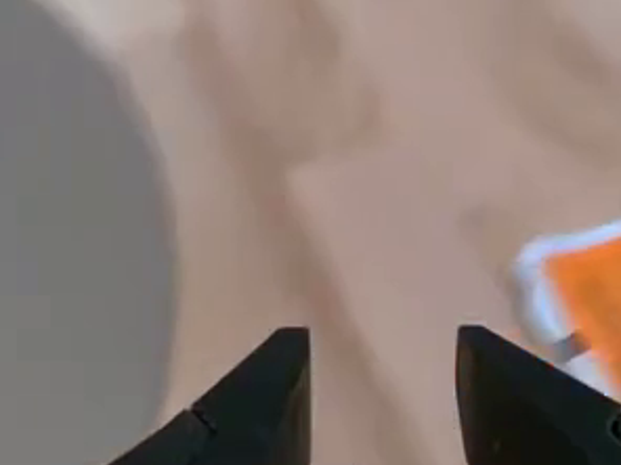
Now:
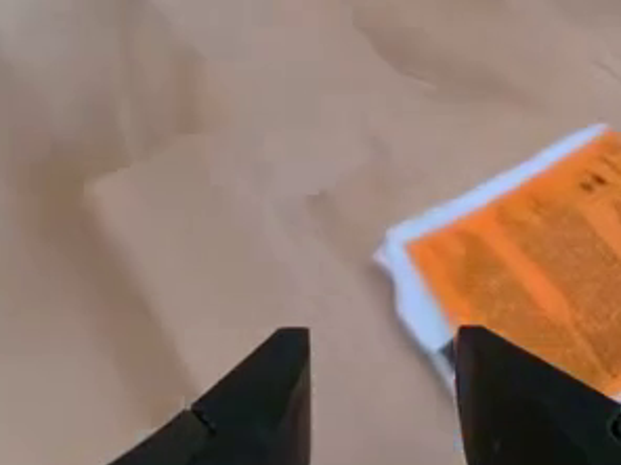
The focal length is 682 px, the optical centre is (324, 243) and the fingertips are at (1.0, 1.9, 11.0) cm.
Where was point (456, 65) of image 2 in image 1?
[589, 131]
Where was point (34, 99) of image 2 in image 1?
[248, 97]
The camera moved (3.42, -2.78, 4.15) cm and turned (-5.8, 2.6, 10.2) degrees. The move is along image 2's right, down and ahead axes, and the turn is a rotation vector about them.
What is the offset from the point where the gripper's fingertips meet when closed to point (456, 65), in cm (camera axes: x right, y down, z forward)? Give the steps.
Same point in image 1: (589, 131)
Lens distortion: small
Corrected for the turn = (589, 131) rotated by (5.8, -2.6, -10.2) degrees = (530, 18)
Disparity in x = 530 − 456 = 74 px
Pixels from centre = 530 − 324 = 206 px
Depth = (focal length × move right − pixels from centre × move ahead) / disparity = (682 × 3.42 − 206 × 4.15) / 74 = (2332.44 − 854.9) / 74 = 1477.54 / 74 = 20.0 cm
Right of the camera = (x − centre x) × depth / focal length = (456 − 324) × 20.0 / 682 = 3.9 cm
Down from the camera = (y − centre y) × depth / focal length = (65 − 243) × 20.0 / 682 = -5.2 cm
From the fingertips = (right, down, depth) − fingertips = (3.9, -5.2, 20.0) − (1.0, 1.9, 11.0) = (2.9, -7.1, 9.0) cm
Between the fingers? no
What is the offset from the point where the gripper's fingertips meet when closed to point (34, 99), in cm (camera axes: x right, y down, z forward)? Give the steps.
Same point in image 1: (248, 97)
Lens distortion: small
Corrected for the turn = (248, 97) rotated by (5.8, -2.6, -10.2) degrees = (182, 41)
Disparity in x = 182 − 34 = 148 px
Pixels from centre = 182 − 324 = -142 px
Depth = (focal length × move right − pixels from centre × move ahead) / disparity = (682 × 3.42 − (-142) × 4.15) / 148 = (2332.44 − (-589.3)) / 148 = 2921.74 / 148 = 19.7 cm
Right of the camera = (x − centre x) × depth / focal length = (34 − 324) × 19.7 / 682 = -8.4 cm
Down from the camera = (y − centre y) × depth / focal length = (99 − 243) × 19.7 / 682 = -4.2 cm
From the fingertips = (right, down, depth) − fingertips = (-8.4, -4.2, 19.7) − (1.0, 1.9, 11.0) = (-9.4, -6.1, 8.7) cm
Between the fingers? no
